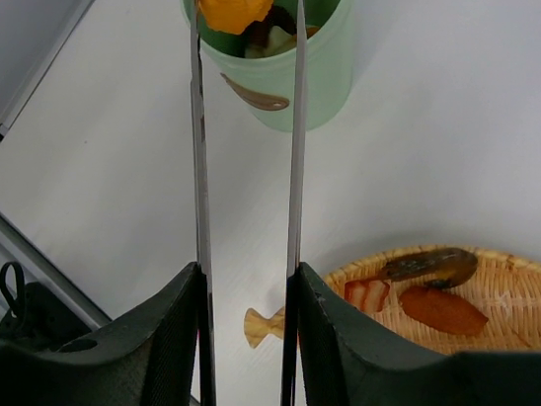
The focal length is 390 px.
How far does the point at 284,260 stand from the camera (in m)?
0.365

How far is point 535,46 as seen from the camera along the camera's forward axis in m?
0.340

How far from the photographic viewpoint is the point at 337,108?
352 mm

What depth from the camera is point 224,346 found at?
14.49 inches

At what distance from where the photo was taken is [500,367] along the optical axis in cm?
3.4

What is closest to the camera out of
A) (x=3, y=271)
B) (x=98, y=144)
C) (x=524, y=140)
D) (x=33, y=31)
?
(x=524, y=140)

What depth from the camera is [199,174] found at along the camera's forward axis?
0.383m

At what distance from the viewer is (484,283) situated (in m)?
0.323

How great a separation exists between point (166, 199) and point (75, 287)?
0.473 ft

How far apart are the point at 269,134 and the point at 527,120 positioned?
0.739ft

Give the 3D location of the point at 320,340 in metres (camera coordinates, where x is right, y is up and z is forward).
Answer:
(0.012, -0.032, 0.090)

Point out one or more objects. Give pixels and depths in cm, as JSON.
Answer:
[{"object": "open lunch box", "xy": [318, 83], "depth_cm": 27.5}]

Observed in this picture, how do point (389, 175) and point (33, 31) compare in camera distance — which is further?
point (33, 31)

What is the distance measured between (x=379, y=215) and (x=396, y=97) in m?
0.109

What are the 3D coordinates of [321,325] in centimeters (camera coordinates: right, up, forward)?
(1.2, -2.9, 9.2)

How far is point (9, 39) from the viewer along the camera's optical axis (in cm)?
44.5

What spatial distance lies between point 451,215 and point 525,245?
0.206ft

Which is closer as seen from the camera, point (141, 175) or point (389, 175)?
point (389, 175)
